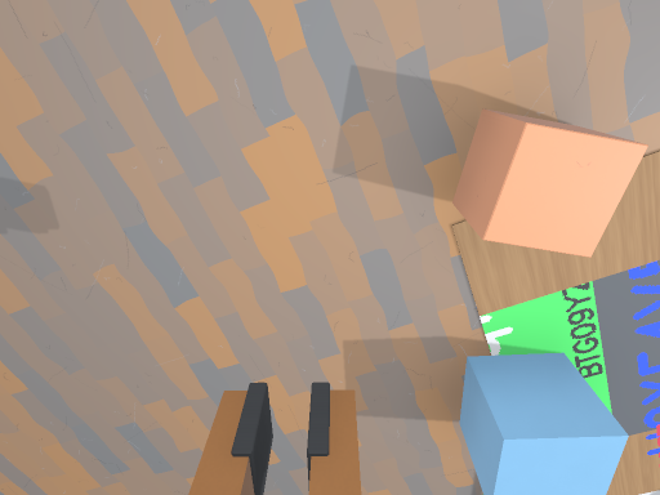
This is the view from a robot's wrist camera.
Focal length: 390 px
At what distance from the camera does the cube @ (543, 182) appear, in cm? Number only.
13.0
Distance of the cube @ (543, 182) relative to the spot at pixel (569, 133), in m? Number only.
0.017
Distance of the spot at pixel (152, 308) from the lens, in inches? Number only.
8.1
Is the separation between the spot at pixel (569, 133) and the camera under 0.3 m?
Yes.
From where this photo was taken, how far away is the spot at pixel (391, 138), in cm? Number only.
16.6
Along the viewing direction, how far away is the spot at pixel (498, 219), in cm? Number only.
13.6
